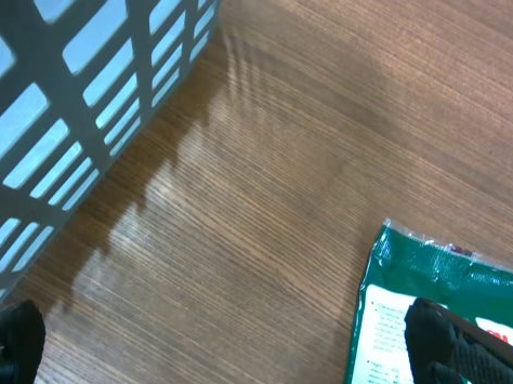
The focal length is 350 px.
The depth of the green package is 238 millimetres.
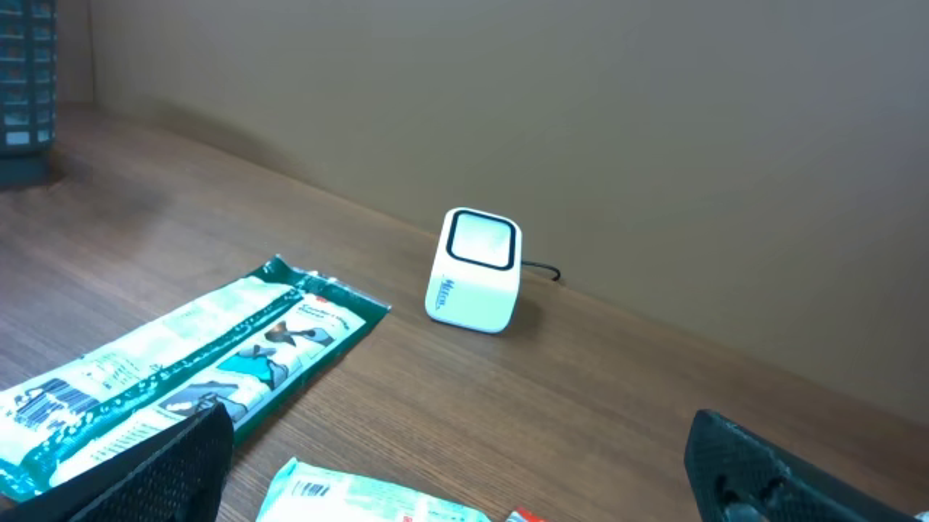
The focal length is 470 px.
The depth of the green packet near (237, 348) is 351 millimetres.
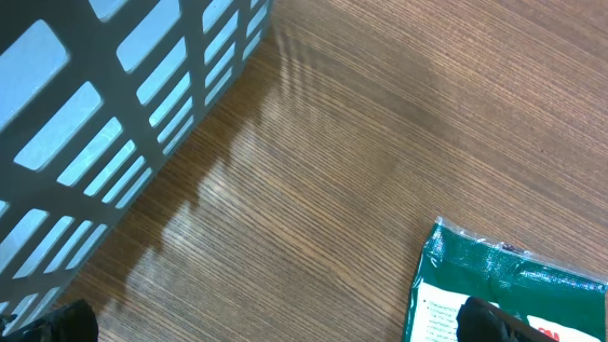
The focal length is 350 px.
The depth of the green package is 239 millimetres.
